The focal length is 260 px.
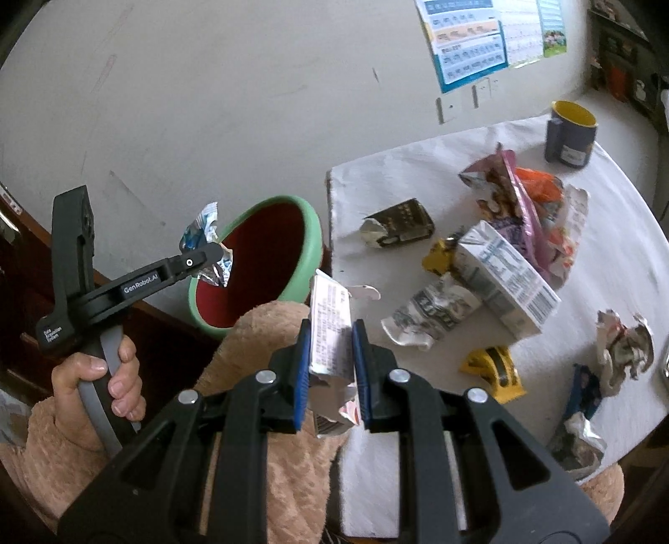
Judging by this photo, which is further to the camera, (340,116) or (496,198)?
(340,116)

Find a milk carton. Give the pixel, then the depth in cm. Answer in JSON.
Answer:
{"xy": [506, 276], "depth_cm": 17.8}

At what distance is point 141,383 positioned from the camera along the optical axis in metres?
0.148

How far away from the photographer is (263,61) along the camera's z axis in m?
0.365

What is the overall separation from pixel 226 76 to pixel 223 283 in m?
0.399

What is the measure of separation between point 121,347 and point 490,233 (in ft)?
1.035

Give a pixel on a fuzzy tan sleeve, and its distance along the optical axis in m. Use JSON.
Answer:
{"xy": [259, 335], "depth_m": 0.195}

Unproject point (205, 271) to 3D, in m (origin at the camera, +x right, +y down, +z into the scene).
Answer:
(-0.117, 0.007, 0.215)

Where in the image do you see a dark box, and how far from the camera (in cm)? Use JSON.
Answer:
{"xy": [397, 224], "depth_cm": 30.4}

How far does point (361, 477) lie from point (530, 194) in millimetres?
352

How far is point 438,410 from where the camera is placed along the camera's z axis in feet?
0.197

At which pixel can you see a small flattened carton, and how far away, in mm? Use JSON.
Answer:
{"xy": [333, 335], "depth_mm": 120}

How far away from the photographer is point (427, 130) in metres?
0.635

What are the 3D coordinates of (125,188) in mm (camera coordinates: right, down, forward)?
(-438, -158, 393)

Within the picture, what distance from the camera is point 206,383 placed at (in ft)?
0.579

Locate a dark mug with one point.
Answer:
(571, 134)

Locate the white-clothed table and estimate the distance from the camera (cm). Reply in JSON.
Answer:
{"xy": [418, 167], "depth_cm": 36.5}

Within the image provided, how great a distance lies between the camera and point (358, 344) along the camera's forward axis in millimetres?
103

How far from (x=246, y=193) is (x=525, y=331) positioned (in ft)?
1.858

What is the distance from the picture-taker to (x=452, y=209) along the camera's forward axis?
0.305m

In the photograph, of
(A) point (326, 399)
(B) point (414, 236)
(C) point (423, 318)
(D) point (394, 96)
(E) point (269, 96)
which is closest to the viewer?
(A) point (326, 399)

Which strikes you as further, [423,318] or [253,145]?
[253,145]

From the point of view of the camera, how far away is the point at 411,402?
0.065 m
